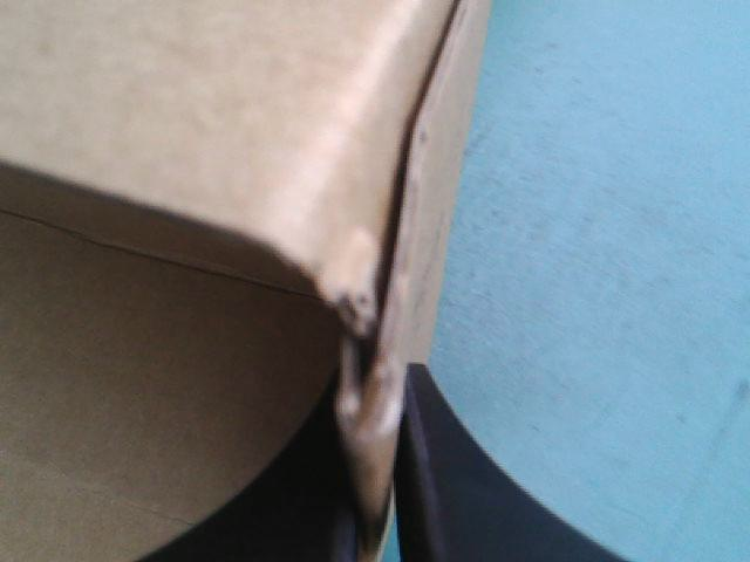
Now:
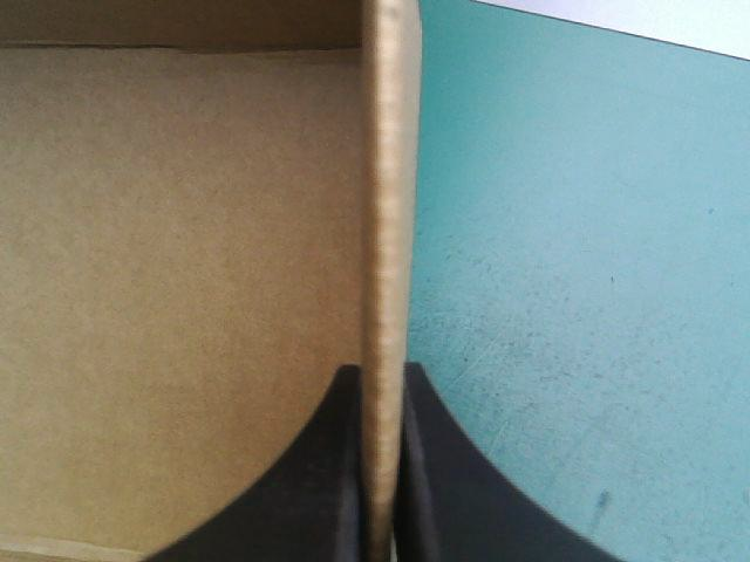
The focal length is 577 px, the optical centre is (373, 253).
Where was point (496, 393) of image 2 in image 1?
[619, 259]
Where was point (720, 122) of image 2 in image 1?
out of view
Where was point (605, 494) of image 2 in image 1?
[744, 385]
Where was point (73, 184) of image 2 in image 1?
out of view
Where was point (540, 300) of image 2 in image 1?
[673, 162]
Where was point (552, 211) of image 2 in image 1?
[687, 68]
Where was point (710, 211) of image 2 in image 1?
out of view
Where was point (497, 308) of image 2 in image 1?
[622, 164]
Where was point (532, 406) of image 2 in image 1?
[662, 278]
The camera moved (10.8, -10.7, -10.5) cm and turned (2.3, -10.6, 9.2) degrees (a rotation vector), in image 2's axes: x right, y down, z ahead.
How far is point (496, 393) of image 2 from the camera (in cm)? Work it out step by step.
Same point in image 1: (619, 259)
Lens distortion: small
Without the rotation = (619, 259) rotated by (-2.3, 10.6, -9.2) degrees = (757, 231)
Disparity in x = 757 - 496 = 261 px
Pixels from centre = 757 - 373 = 384 px
Depth = (focal length × move right - pixels from centre × move ahead) / disparity = (577 × 10.8 - 384 × (-10.5)) / 261 = (6231.6 - (-4032)) / 261 = 10263.6 / 261 = 39.3 cm
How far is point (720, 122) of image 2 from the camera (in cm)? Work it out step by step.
Same point in image 1: out of view, so can't triangulate
Depth by eye ≈ 44.5 cm
